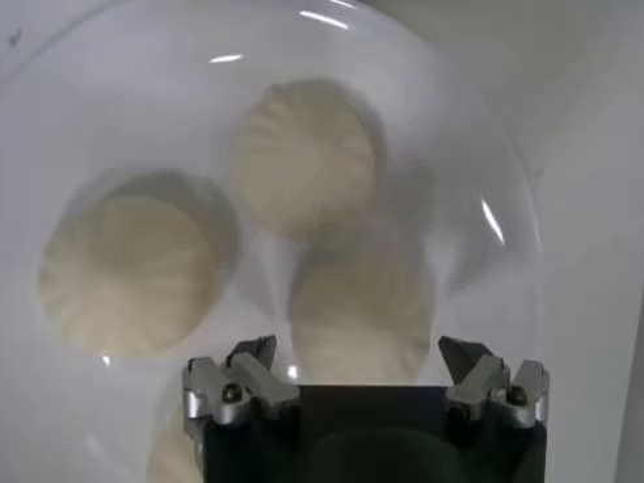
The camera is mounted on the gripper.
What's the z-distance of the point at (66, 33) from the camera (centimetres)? That's 22.7cm.
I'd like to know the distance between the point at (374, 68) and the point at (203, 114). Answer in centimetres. I'd say 9.9cm.
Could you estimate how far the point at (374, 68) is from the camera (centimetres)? It's about 24.8cm away.
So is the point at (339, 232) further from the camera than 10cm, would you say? Yep.
